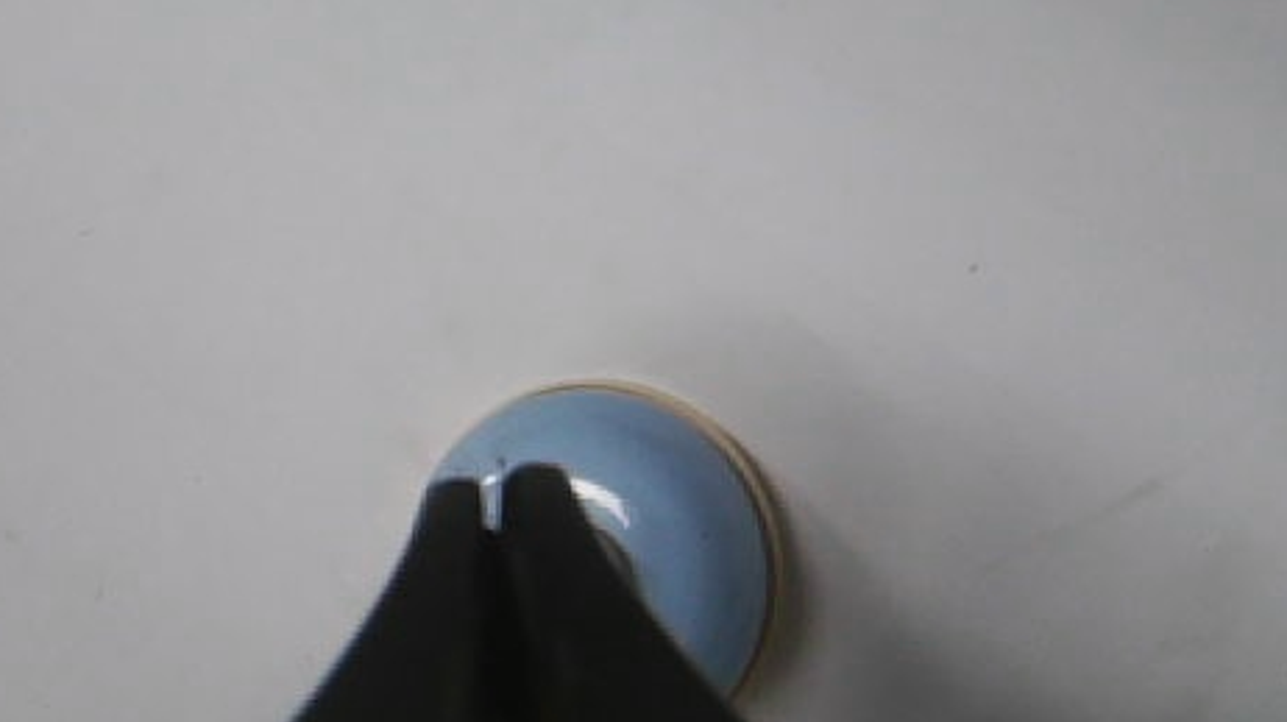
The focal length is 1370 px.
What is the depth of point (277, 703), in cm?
24.6
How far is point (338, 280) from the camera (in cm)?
25.7
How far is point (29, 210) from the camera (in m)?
0.270
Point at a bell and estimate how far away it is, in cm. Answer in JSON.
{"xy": [678, 533], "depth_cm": 20.5}
